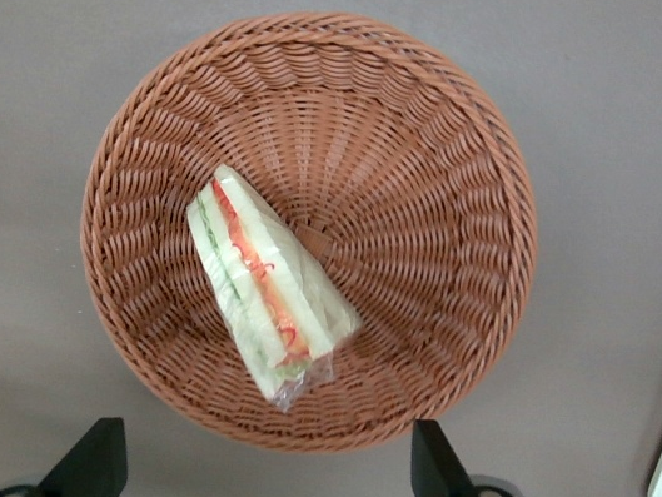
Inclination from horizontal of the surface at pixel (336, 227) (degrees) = 7
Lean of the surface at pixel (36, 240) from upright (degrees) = 90
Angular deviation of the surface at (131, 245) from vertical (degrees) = 30
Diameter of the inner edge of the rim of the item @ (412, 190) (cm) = 27.2
